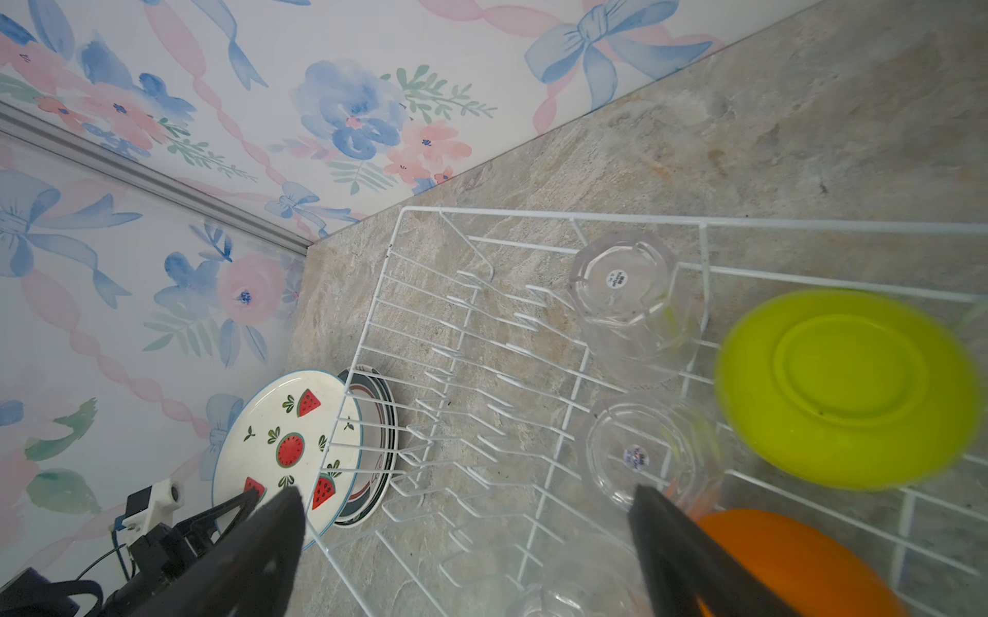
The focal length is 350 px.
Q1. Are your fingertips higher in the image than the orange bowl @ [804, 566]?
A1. yes

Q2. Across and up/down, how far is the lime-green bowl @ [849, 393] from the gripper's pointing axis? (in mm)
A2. 189 to the right; 23 down

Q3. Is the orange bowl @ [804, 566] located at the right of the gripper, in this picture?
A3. yes

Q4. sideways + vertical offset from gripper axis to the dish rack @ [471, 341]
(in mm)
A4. 9 to the right; 139 down

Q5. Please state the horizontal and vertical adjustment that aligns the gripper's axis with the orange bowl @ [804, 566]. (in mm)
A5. 166 to the right; 93 down

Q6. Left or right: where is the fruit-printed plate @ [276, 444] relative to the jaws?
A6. left

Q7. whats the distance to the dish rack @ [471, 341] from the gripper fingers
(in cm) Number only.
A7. 33.4

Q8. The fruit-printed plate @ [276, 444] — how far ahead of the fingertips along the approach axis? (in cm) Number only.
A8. 26.6

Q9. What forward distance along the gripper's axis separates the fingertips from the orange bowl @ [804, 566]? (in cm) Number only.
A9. 3.4

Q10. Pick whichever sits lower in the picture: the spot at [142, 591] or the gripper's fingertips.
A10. the spot at [142, 591]

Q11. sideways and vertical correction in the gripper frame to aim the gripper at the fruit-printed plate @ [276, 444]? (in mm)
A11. 241 to the left; 259 down

